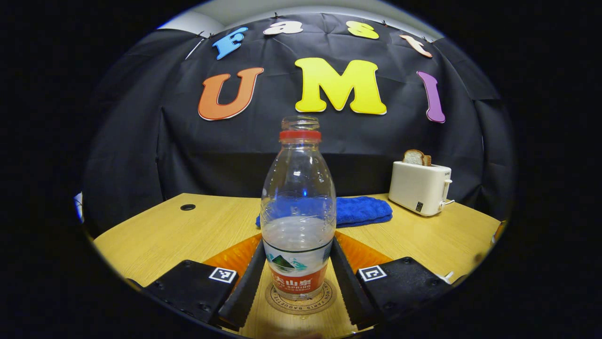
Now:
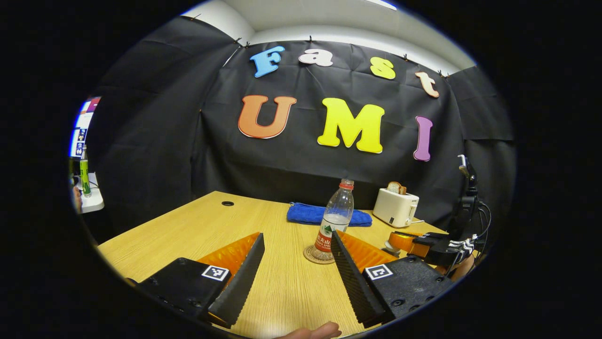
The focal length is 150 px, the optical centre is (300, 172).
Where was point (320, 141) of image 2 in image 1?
[299, 108]
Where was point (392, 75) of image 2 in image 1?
[375, 36]
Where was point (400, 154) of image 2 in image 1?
[410, 114]
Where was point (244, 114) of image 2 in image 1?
[204, 97]
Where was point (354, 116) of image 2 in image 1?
[340, 72]
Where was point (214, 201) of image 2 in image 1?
[172, 206]
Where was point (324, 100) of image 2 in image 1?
[298, 62]
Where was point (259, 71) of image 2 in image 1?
[221, 53]
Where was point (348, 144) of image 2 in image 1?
[338, 106]
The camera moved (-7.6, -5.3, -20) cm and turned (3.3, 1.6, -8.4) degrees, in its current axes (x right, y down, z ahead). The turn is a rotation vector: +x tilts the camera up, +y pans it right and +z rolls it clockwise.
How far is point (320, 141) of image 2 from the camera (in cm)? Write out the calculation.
In image 1: (299, 108)
Lens distortion: too large to triangulate
Depth by eye: about 67.2 cm
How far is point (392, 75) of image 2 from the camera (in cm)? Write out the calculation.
In image 1: (375, 36)
Lens distortion: too large to triangulate
Depth by eye: about 65.0 cm
